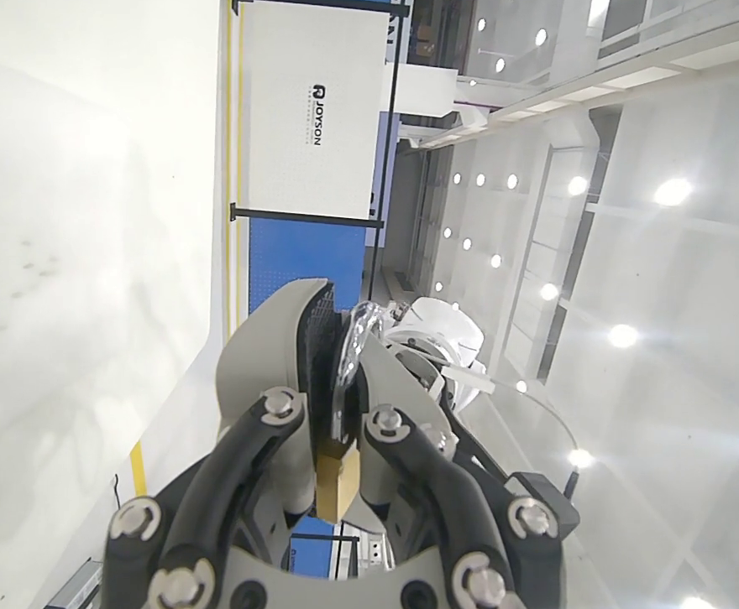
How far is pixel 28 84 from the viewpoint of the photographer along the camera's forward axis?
0.690ft

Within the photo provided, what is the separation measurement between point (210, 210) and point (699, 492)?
308.53 inches

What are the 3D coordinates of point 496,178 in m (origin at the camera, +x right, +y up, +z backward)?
(3.014, 2.993, -9.808)

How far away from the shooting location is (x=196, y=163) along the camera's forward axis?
20.05 inches

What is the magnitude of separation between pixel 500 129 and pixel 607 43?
2.641m

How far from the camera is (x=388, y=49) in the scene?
2.926m

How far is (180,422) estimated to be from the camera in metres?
2.390

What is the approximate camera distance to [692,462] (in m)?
5.965

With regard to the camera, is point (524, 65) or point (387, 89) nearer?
point (387, 89)

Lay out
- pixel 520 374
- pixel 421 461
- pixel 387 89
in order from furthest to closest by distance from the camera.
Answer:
1. pixel 520 374
2. pixel 387 89
3. pixel 421 461

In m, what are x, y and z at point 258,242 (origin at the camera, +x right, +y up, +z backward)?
(-0.859, 0.484, -3.081)

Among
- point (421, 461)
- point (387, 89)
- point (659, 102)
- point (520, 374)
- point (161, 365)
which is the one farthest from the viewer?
point (520, 374)

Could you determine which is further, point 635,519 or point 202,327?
point 635,519

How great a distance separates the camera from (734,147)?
609.3 cm

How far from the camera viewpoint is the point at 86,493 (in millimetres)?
332

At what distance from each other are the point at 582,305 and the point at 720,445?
324.4 cm

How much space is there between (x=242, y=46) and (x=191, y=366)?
7.056 ft

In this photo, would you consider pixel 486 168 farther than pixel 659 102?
Yes

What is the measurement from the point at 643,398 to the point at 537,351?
2.214 m

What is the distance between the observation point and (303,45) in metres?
2.637

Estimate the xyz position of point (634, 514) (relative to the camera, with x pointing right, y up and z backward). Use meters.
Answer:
(4.221, -3.339, -6.275)

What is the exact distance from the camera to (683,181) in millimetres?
6791

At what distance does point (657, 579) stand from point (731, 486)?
177.0 centimetres
